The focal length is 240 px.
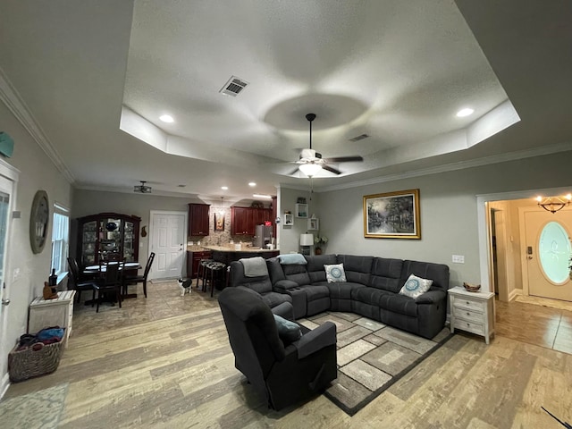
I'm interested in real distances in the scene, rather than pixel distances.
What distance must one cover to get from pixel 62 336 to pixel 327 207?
5.44 m

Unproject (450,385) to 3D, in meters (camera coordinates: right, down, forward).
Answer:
(1.65, 1.71, 2.45)

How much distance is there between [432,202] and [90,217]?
783 cm

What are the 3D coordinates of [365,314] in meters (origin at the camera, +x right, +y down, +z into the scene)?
(1.38, 1.74, 4.28)

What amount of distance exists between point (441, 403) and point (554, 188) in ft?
10.3

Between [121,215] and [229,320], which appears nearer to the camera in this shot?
[229,320]

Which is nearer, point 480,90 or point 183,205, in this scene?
point 480,90

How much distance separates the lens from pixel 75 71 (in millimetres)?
1714

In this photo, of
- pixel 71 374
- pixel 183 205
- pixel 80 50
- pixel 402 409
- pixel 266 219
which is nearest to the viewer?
pixel 80 50

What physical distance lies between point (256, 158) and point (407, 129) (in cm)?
250

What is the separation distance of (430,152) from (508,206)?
3.55 m

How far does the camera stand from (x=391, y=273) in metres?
4.53

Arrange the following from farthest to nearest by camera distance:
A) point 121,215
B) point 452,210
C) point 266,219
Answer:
point 266,219
point 121,215
point 452,210

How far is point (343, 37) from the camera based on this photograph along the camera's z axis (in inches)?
69.8

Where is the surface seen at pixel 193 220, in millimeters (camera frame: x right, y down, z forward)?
(-2959, 186, 7832)

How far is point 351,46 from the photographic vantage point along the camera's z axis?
1.85 metres

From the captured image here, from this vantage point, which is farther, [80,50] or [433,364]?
[433,364]

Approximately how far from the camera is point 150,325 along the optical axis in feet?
12.9

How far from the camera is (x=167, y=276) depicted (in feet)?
24.7

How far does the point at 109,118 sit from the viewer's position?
2.47 metres

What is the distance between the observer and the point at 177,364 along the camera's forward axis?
9.37 feet

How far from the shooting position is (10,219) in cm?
230

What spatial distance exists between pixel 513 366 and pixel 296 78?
3.90 m
